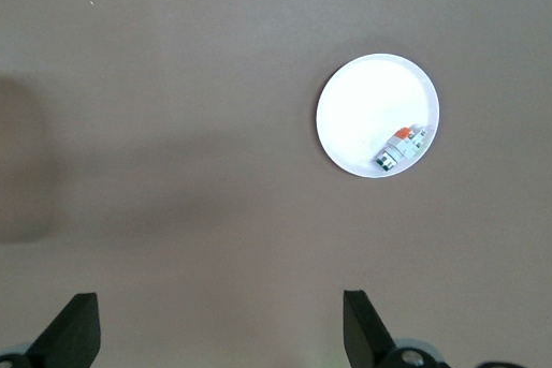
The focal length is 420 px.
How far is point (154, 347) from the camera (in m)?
0.69
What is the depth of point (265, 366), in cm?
70.4
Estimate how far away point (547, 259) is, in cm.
68.6
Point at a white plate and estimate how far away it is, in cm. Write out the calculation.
Position in the image: (358, 108)
Edges: (315, 116), (439, 116)
Size in the image = 439 - 315 = 124 px
Actual size ~ 18.9 cm
Depth = focal length * actual size / size in the image = 420 * 18.9 / 124 = 64.0 cm
